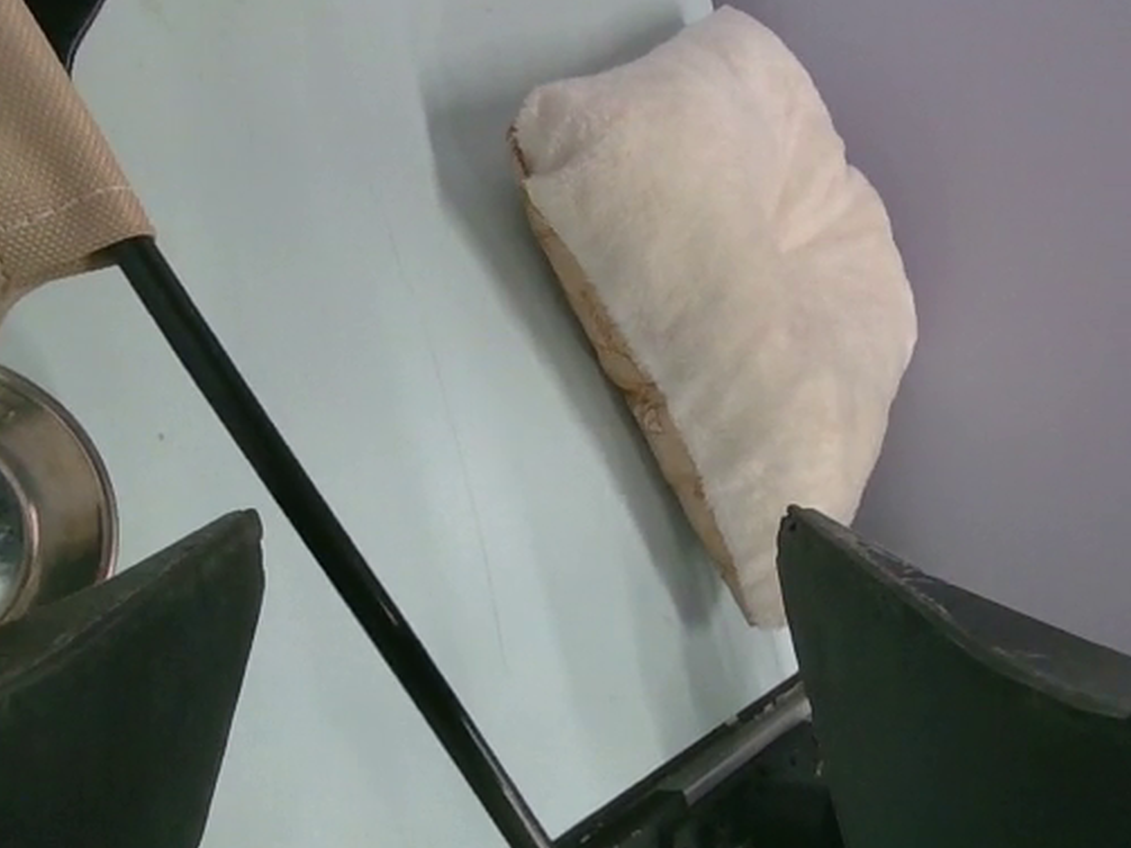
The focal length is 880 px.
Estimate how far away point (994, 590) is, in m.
0.76
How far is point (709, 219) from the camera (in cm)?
48.3
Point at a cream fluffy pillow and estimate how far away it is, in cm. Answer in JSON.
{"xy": [716, 241], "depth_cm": 48.5}
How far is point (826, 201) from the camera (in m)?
0.65
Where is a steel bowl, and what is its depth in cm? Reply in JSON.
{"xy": [16, 513], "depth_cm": 30.6}
